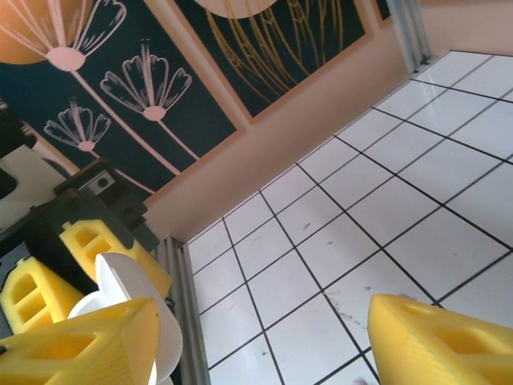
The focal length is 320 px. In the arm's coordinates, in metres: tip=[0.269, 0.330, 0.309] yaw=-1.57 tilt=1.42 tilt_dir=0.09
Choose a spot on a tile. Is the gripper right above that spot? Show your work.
Tile: pixel (310, 342)
Where the gripper would land: below the image
Gap right in the image ≈ -0.096 m
Gap up in the image ≈ 0.155 m
Image right, in the arm's axes = (cos(yaw), sin(yaw)) = (cos(-1.57), sin(-1.57)) = (0.001, -1.000)
Image up, in the arm's axes = (-sin(yaw), cos(yaw)) = (1.000, 0.001)
Move = gap right × image right + gap up × image up = -0.096 × (0.001, -1.000) + 0.155 × (1.000, 0.001) = (0.155, 0.096) m
New position = tip + move = (0.269, 0.330) + (0.155, 0.096) = (0.424, 0.426) m
Length of the move = √(0.155² + 0.096²) = 0.182 m
Lined up (within 0.02 m)? 0.182 ≥ 0.02, so no
